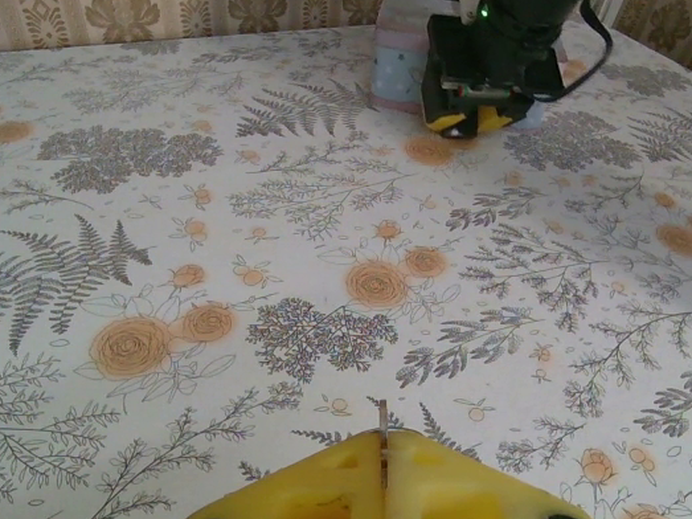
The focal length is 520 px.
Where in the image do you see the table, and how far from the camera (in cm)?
(346, 219), 37.6 cm

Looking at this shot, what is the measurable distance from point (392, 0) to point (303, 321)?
356 millimetres

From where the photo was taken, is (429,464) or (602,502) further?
(602,502)

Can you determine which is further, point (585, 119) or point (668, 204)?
point (585, 119)

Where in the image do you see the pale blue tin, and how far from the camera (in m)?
[401, 60], 0.467 m

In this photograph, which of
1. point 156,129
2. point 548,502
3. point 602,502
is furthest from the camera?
point 156,129

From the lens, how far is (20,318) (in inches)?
11.34

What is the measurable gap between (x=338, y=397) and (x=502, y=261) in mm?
162

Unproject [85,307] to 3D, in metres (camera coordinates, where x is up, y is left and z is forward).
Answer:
(-0.027, 0.147, 0.297)

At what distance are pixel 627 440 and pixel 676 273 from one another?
0.166 m

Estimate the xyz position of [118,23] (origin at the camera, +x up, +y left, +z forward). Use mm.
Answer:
(239, 230, 538)

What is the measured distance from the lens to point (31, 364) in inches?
10.57

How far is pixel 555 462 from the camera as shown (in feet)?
0.832

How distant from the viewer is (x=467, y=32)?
396 mm

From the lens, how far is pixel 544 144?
1.590 ft

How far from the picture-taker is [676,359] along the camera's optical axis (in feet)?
1.017

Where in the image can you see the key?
(383, 415)

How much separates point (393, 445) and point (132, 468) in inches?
7.68

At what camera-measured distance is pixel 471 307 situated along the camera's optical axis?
1.068 feet

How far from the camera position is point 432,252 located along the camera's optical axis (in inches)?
14.13
